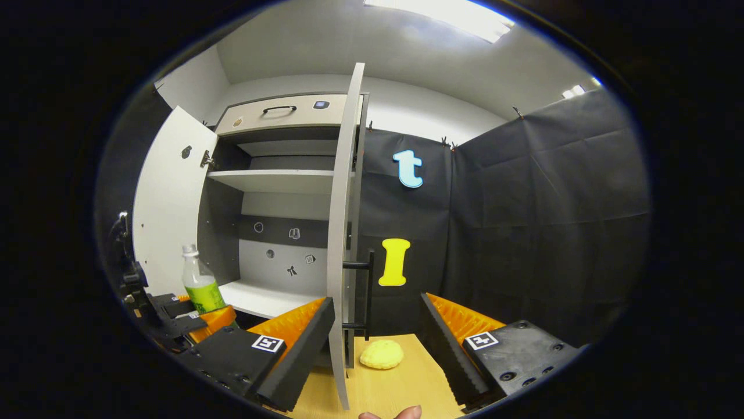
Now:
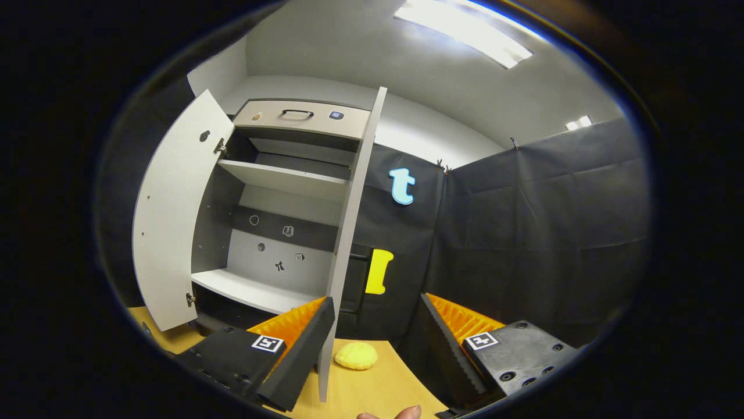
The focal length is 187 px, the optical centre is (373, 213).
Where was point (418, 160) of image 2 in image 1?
[422, 140]
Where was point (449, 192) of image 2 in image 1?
[459, 169]
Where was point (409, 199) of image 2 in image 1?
[418, 181]
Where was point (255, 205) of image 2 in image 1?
[257, 211]
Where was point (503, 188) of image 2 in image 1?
[514, 161]
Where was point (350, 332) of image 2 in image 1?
[375, 329]
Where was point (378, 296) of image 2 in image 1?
[399, 288]
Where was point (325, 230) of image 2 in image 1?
hidden
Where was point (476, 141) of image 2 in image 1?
[479, 116]
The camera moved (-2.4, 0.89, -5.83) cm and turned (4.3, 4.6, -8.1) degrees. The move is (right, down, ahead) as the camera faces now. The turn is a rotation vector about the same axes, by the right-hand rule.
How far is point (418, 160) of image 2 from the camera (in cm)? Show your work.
Same point in image 1: (422, 140)
Lens distortion: too large to triangulate
Depth by eye ≈ 137.7 cm
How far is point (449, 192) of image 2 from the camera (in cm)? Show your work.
Same point in image 1: (459, 169)
Lens distortion: too large to triangulate
Depth by eye ≈ 131.1 cm
